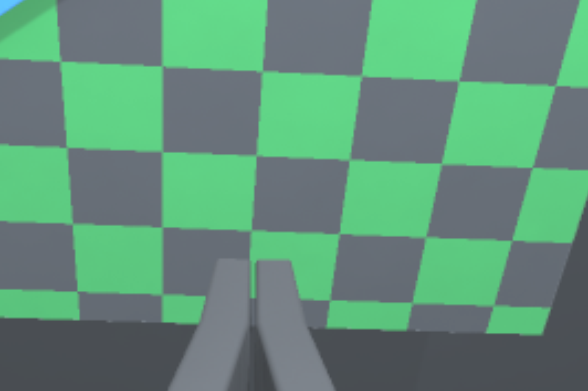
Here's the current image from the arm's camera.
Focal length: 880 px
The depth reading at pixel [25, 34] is 453 mm.
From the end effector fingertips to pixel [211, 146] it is 341 mm.
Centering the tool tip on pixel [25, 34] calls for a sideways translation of 120 mm to the left.
